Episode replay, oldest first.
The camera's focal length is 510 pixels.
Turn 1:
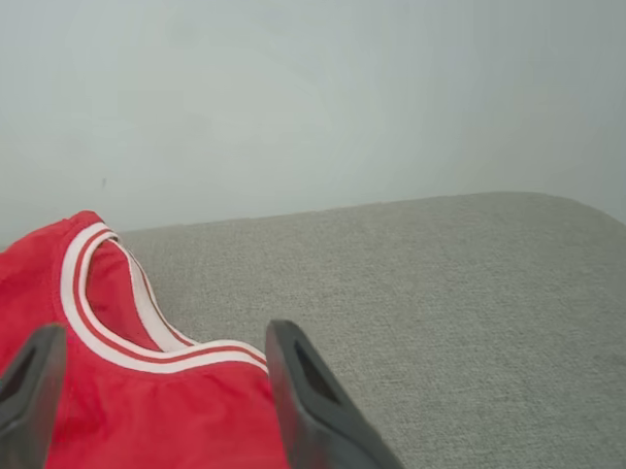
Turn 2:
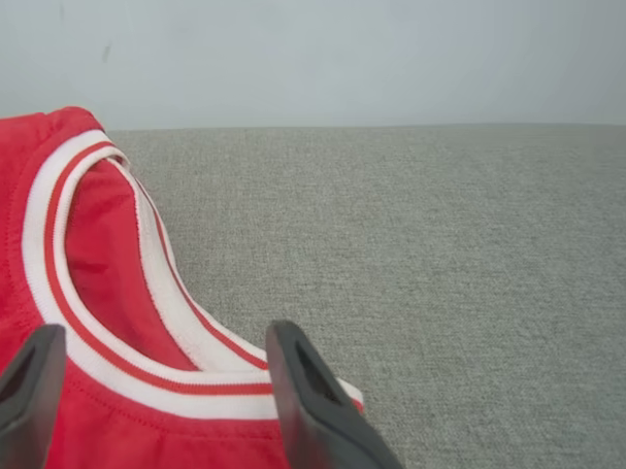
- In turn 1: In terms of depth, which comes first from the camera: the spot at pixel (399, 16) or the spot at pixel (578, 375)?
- The spot at pixel (578, 375).
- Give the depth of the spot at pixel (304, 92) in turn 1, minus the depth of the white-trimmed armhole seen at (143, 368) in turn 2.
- 41.3 cm.
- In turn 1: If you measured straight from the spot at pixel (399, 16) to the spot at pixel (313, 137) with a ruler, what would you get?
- 12.9 cm.
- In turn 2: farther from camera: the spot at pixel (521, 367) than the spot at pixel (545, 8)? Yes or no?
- No.
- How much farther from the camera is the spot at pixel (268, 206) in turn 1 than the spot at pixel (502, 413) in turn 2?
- 42.4 cm.
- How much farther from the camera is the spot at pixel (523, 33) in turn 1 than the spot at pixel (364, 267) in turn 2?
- 34.7 cm.
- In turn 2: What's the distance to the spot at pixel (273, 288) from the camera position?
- 20.0 cm.
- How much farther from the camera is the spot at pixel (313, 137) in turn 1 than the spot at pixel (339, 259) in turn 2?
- 35.1 cm.
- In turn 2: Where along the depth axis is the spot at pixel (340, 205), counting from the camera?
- 25.8 cm.
